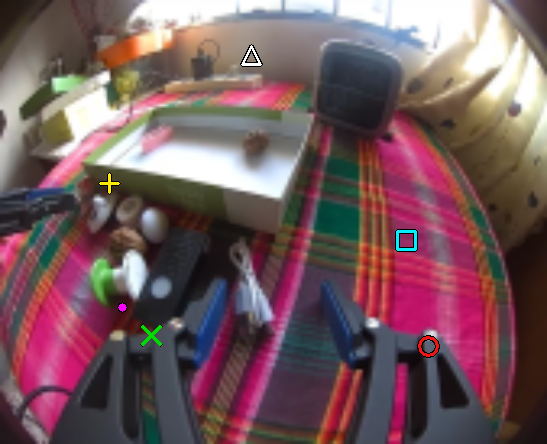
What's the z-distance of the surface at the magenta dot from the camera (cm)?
11.0
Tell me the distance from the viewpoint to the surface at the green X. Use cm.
7.0
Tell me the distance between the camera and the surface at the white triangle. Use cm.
44.7
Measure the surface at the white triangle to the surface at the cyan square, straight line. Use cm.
61.4
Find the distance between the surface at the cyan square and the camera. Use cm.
15.0
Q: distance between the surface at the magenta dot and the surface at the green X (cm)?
6.6
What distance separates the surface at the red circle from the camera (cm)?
5.4
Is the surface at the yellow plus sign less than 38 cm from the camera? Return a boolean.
true
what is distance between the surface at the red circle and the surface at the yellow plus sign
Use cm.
27.4
